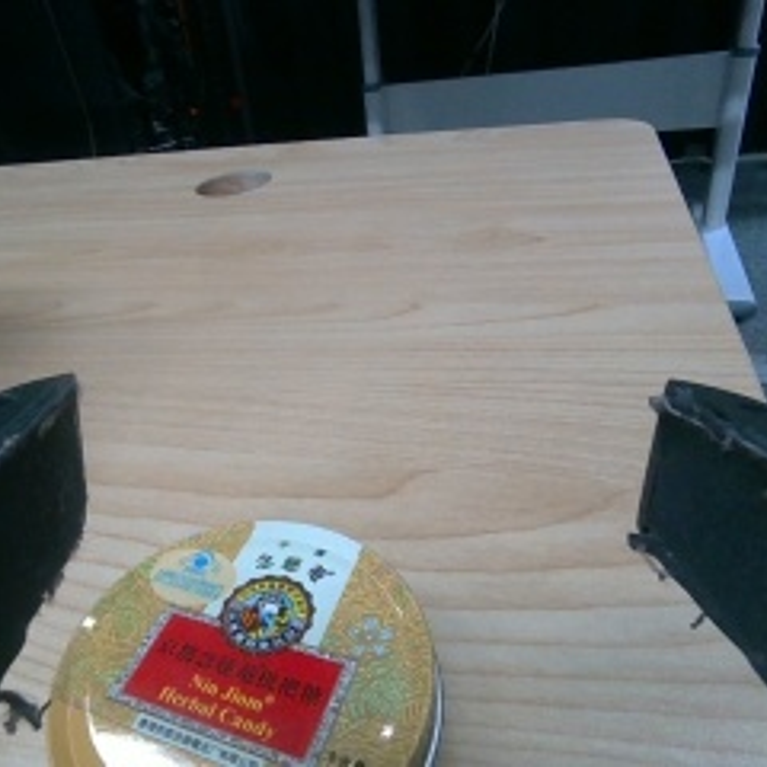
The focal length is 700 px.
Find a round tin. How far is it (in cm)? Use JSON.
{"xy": [250, 663], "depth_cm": 12.4}
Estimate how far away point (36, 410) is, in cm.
8.6
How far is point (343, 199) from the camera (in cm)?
38.7
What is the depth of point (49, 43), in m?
1.75
